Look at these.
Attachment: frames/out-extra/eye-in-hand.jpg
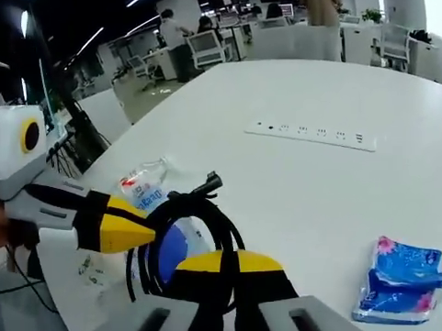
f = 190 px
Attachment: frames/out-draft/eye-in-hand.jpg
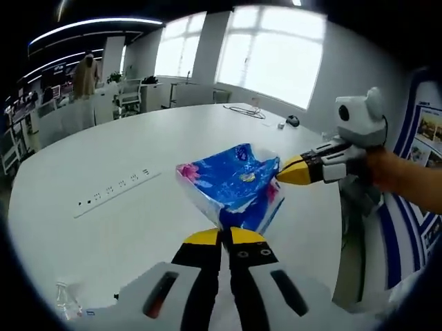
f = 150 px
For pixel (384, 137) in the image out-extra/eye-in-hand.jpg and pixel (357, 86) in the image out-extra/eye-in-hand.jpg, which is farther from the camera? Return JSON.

{"answer": "pixel (357, 86) in the image out-extra/eye-in-hand.jpg"}

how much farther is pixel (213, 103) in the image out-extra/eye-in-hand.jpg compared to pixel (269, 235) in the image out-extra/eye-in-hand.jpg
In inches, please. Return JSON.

{"answer_in": 13.7}

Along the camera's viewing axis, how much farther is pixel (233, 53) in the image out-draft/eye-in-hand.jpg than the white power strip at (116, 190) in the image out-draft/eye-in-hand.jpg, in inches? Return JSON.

{"answer_in": 69.9}

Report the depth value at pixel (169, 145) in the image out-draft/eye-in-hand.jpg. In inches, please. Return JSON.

{"answer_in": 20.9}

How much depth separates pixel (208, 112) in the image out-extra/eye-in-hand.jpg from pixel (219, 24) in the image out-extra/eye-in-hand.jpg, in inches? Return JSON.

{"answer_in": 90.1}

